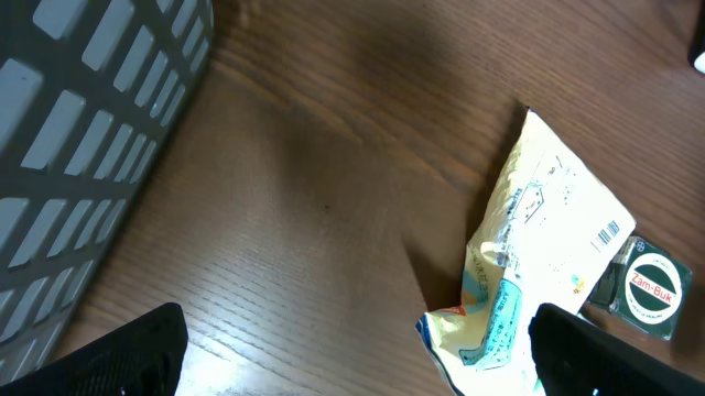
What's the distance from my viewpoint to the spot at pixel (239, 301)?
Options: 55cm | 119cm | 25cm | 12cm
25cm

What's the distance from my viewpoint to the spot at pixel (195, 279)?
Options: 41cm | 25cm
25cm

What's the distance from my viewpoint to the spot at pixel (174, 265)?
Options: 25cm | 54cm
25cm

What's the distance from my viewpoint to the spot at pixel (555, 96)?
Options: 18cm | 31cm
31cm

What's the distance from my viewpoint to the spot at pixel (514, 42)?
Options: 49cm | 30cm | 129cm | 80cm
30cm

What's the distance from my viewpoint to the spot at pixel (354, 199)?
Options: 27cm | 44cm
27cm

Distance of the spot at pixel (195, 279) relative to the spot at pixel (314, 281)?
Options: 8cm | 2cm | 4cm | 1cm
8cm

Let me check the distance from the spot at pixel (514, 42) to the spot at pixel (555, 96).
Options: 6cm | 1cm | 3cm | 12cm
6cm

